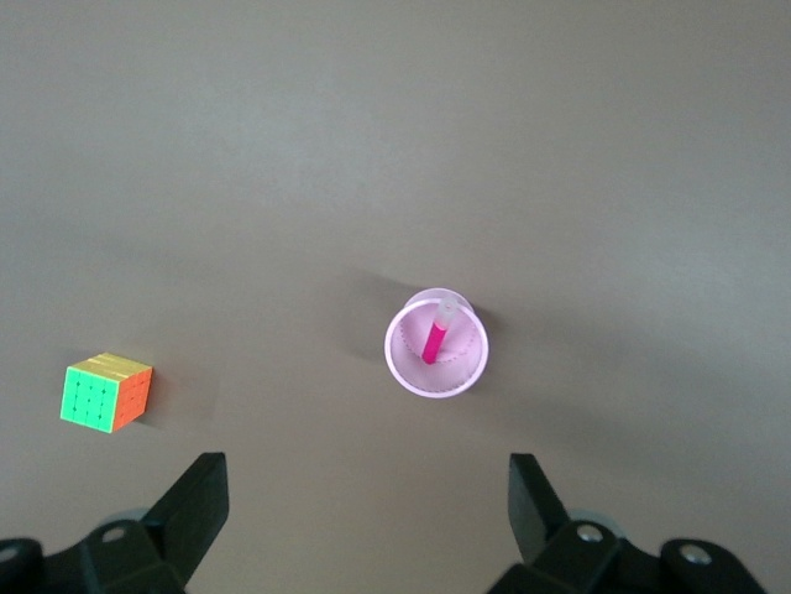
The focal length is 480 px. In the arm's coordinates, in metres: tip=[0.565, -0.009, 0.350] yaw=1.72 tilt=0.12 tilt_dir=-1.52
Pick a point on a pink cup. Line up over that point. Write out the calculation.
Pink cup: pixel (399, 359)
Where the gripper would land: (427, 335)
Offset right in the picture ≈ -0.024 m
Offset up in the picture ≈ -0.016 m
Picture right, in the arm's axes = (cos(yaw), sin(yaw)) = (cos(1.72), sin(1.72)) = (-0.149, 0.989)
Picture up, in the arm's axes = (-sin(yaw), cos(yaw)) = (-0.989, -0.149)
Move = offset right × picture right + offset up × picture up = -0.024 × (-0.149, 0.989) + (-0.016) × (-0.989, -0.149) = (0.019, -0.021) m
Target = tip + move = (0.565, -0.009) + (0.019, -0.021) = (0.584, -0.030) m
Distance to move = √(0.019² + (-0.021)²) = 0.028 m
Already lined up (within 0.02 m)? 0.028 ≥ 0.02, so no
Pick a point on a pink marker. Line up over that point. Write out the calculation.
Pink marker: pixel (434, 339)
Where the gripper would land: (427, 335)
Offset right in the picture ≈ 0.010 m
Offset up in the picture ≈ 0.005 m
Picture right, in the arm's axes = (cos(yaw), sin(yaw)) = (cos(1.72), sin(1.72)) = (-0.149, 0.989)
Picture up, in the arm's axes = (-sin(yaw), cos(yaw)) = (-0.989, -0.149)
Move = offset right × picture right + offset up × picture up = 0.010 × (-0.149, 0.989) + 0.005 × (-0.989, -0.149) = (-0.006, 0.009) m
Target = tip + move = (0.565, -0.009) + (-0.006, 0.009) = (0.559, 0.000) m
Distance to move = √((-0.006)² + 0.009²) = 0.011 m
Already lined up (within 0.02 m)? 0.011 < 0.02, so yes
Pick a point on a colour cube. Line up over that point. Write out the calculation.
Colour cube: pixel (109, 391)
Where the gripper would land: (427, 335)
Offset right in the picture ≈ -0.330 m
Offset up in the picture ≈ -0.051 m
Picture right, in the arm's axes = (cos(yaw), sin(yaw)) = (cos(1.72), sin(1.72)) = (-0.149, 0.989)
Picture up, in the arm's axes = (-sin(yaw), cos(yaw)) = (-0.989, -0.149)
Move = offset right × picture right + offset up × picture up = -0.330 × (-0.149, 0.989) + (-0.051) × (-0.989, -0.149) = (0.100, -0.319) m
Target = tip + move = (0.565, -0.009) + (0.100, -0.319) = (0.665, -0.328) m
Distance to move = √(0.100² + (-0.319)²) = 0.334 m
Already lined up (within 0.02 m)? 0.334 ≥ 0.02, so no
